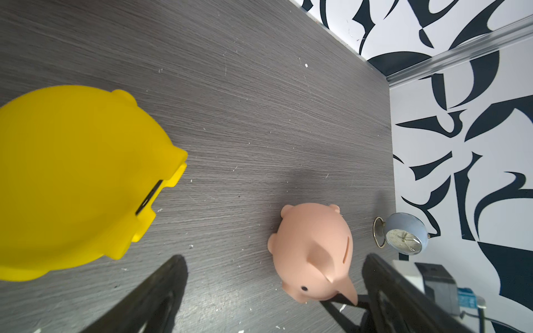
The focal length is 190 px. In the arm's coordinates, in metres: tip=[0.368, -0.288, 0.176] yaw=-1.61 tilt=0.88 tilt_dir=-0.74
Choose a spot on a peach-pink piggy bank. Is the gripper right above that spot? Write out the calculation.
Peach-pink piggy bank: at (311, 244)
Going straight down, the gripper lands at: (188, 225)
Gap right in the picture ≈ 0.118 m
Gap up in the picture ≈ -0.022 m
Picture right, in the arm's axes = (cos(yaw), sin(yaw)) = (cos(-1.61), sin(-1.61)) = (-0.039, -0.999)
Picture up, in the arm's axes = (-sin(yaw), cos(yaw)) = (0.999, -0.039)
Move = gap right × picture right + gap up × picture up = 0.118 × (-0.039, -0.999) + (-0.022) × (0.999, -0.039) = (-0.027, -0.117) m
Target = tip + move = (0.368, -0.288) + (-0.027, -0.117) = (0.341, -0.405) m
Distance to move = √((-0.027)² + (-0.117)²) = 0.120 m
Lined up (within 0.02 m)? 0.120 ≥ 0.02, so no
